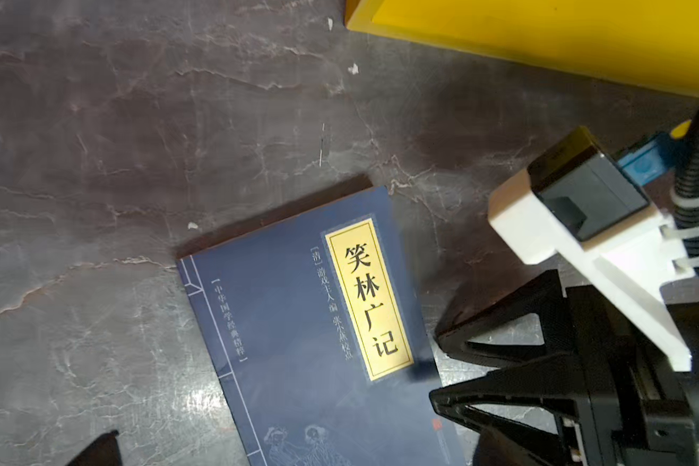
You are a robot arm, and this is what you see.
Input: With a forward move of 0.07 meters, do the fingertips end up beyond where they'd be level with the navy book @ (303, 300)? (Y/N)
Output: N
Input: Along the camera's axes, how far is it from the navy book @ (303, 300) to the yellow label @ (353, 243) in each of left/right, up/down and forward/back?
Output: right 0.030 meters, then up 0.032 meters, then forward 0.002 meters
